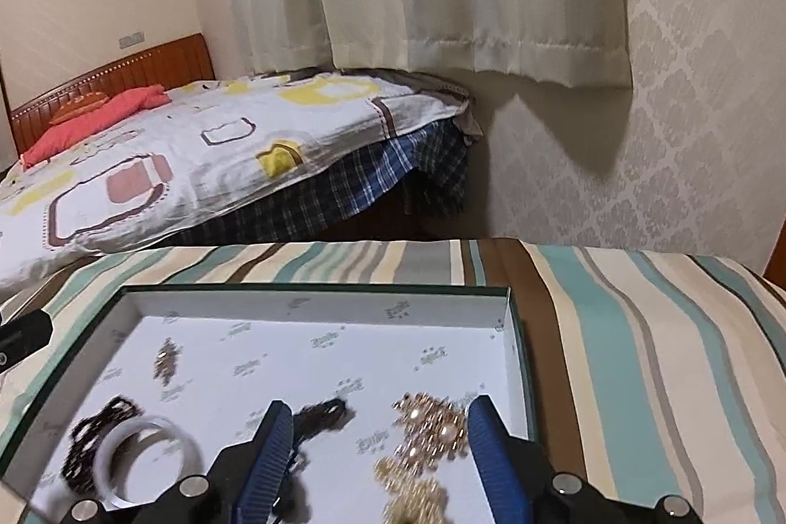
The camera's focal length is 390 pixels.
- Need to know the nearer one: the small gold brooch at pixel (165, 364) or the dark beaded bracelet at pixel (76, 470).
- the dark beaded bracelet
